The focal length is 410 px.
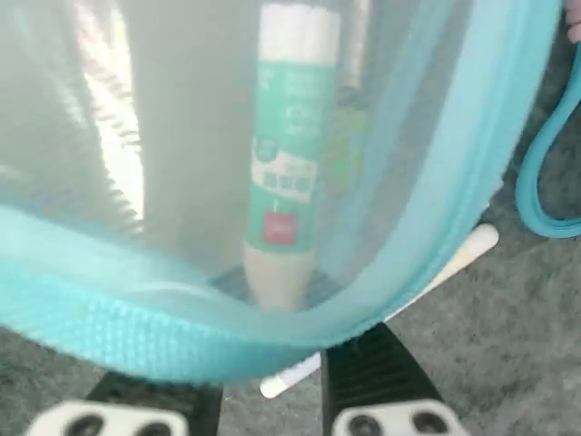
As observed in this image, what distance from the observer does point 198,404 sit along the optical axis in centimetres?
7.9

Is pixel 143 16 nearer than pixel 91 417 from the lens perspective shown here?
No

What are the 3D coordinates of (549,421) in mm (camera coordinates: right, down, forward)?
(146, 118, 237)

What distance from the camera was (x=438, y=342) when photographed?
0.713ft

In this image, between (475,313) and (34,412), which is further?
(34,412)

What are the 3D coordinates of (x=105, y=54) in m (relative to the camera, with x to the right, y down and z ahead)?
(-0.073, -0.062, 0.156)

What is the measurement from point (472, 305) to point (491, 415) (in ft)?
0.250

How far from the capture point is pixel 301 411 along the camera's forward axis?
0.234m

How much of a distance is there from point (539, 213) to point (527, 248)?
0.019 m

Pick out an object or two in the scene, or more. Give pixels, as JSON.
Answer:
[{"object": "glue stick", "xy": [282, 181]}]

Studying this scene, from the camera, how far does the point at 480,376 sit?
0.739 ft

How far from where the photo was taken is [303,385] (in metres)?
0.227

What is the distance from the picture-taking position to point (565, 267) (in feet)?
0.660

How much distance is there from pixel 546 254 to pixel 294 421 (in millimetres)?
162

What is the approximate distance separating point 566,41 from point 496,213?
7.5cm

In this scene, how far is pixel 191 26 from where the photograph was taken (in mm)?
153

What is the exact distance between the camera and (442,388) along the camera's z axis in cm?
22.8

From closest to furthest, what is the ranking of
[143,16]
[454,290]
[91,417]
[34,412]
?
[91,417], [143,16], [454,290], [34,412]
